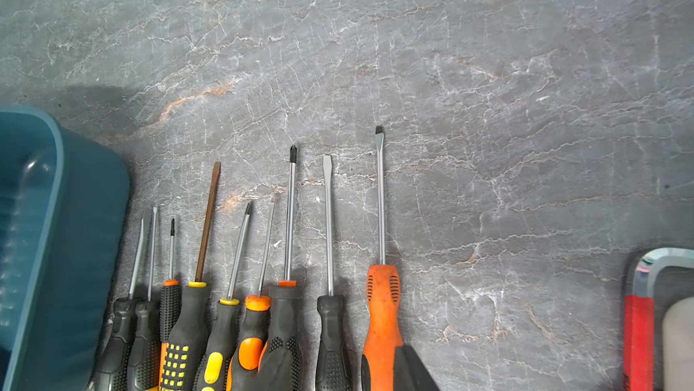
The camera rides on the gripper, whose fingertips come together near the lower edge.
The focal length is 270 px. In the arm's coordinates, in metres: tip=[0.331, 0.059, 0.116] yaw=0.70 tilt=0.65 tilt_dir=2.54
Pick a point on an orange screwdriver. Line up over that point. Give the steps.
Orange screwdriver: pixel (381, 316)
Spot straight below the gripper: (369, 319)
Error right in the picture ≈ 0.009 m
Error up in the picture ≈ 0.003 m
Picture right, in the arm's axes = (cos(yaw), sin(yaw)) = (cos(0.70), sin(0.70)) = (0.765, 0.644)
Picture up, in the arm's axes = (-sin(yaw), cos(yaw)) = (-0.644, 0.765)
Move = error right × picture right + error up × picture up = 0.009 × (0.765, 0.644) + 0.003 × (-0.644, 0.765) = (0.005, 0.008) m
Goal = tip + move = (0.331, 0.059) + (0.005, 0.008) = (0.336, 0.067) m
Distance to move = √(0.005² + 0.008²) = 0.009 m
Lined up before the move (within 0.02 m)? 0.009 < 0.02, so yes
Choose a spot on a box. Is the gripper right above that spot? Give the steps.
Box: pixel (42, 253)
Spot straight below the gripper: (369, 319)
Error right in the picture ≈ -0.223 m
Error up in the picture ≈ 0.038 m
Picture right, in the arm's axes = (cos(yaw), sin(yaw)) = (cos(0.70), sin(0.70)) = (0.765, 0.644)
Picture up, in the arm's axes = (-sin(yaw), cos(yaw)) = (-0.644, 0.765)
Move = error right × picture right + error up × picture up = -0.223 × (0.765, 0.644) + 0.038 × (-0.644, 0.765) = (-0.195, -0.115) m
Goal = tip + move = (0.331, 0.059) + (-0.195, -0.115) = (0.136, -0.056) m
Distance to move = √((-0.195)² + (-0.115)²) = 0.226 m
Lined up (within 0.02 m)? 0.226 ≥ 0.02, so no
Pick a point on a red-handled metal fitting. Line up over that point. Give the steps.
Red-handled metal fitting: pixel (637, 345)
Spot straight below the gripper: (369, 319)
Error right in the picture ≈ 0.153 m
Error up in the picture ≈ -0.008 m
Picture right, in the arm's axes = (cos(yaw), sin(yaw)) = (cos(0.70), sin(0.70)) = (0.765, 0.644)
Picture up, in the arm's axes = (-sin(yaw), cos(yaw)) = (-0.644, 0.765)
Move = error right × picture right + error up × picture up = 0.153 × (0.765, 0.644) + (-0.008) × (-0.644, 0.765) = (0.122, 0.092) m
Goal = tip + move = (0.331, 0.059) + (0.122, 0.092) = (0.453, 0.151) m
Distance to move = √(0.122² + 0.092²) = 0.153 m
Lined up before the move (within 0.02 m)? 0.153 ≥ 0.02, so no
